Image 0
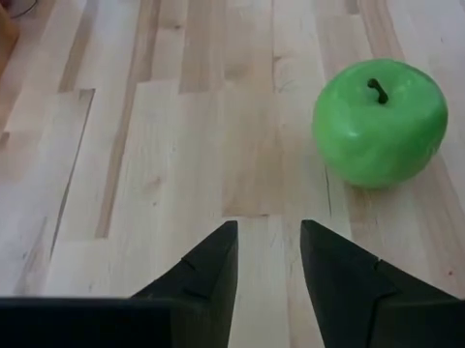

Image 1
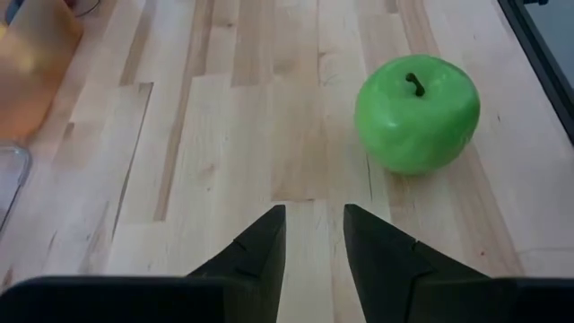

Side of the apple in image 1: right.
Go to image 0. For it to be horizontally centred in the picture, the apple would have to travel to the left.
